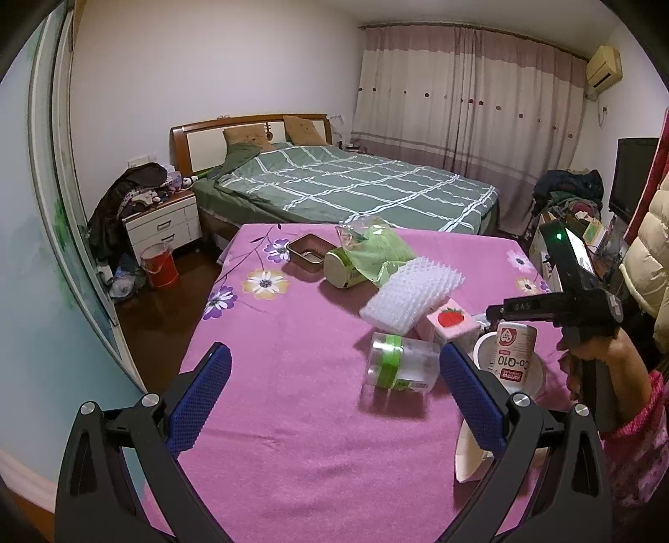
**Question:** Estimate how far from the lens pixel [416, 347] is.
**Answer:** 0.8 ft.

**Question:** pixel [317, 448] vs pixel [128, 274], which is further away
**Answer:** Pixel [128, 274].

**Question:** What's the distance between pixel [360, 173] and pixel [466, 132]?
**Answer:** 5.6 ft.

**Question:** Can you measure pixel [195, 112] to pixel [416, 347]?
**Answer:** 7.9 ft.

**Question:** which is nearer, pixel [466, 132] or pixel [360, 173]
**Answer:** Pixel [360, 173].

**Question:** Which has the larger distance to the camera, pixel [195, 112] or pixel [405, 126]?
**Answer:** Pixel [405, 126].

